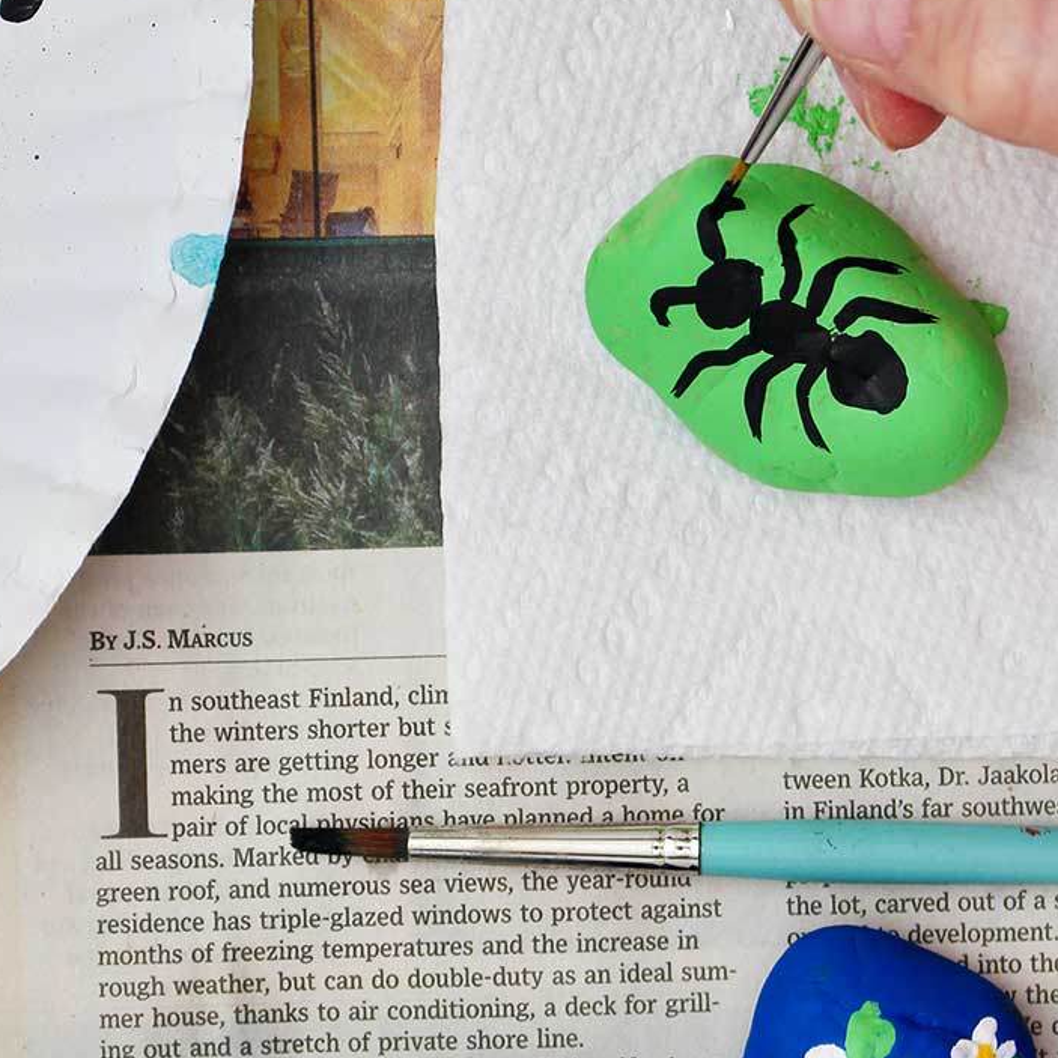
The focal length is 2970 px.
> Depth of the metal ferrule of brush seen at (562, 845) from the viewer in mm? Number only.
361
> does the camera sit more than 200 millimeters from the green painted rock seen at (801, 333)
Write 1 for yes and 0 for no.
1
> I want to know how far the spot at (569, 470) is from the camera. In mm, please. Number only.
358
